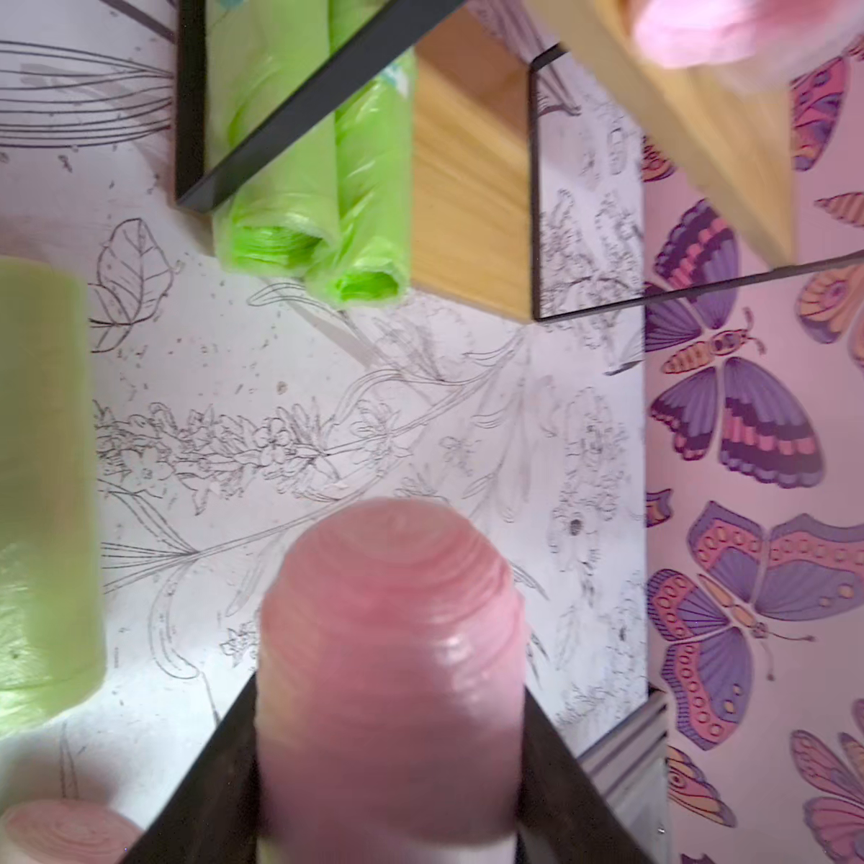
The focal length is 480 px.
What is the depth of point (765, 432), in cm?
53.4
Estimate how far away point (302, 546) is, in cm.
7.4
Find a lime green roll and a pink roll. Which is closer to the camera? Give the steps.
Lime green roll: pixel (268, 37), depth: about 18.9 cm
Pink roll: pixel (393, 616), depth: about 6.5 cm
Compare the depths: 6.5 < 18.9
Closer to the camera: pink roll
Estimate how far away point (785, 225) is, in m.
0.264
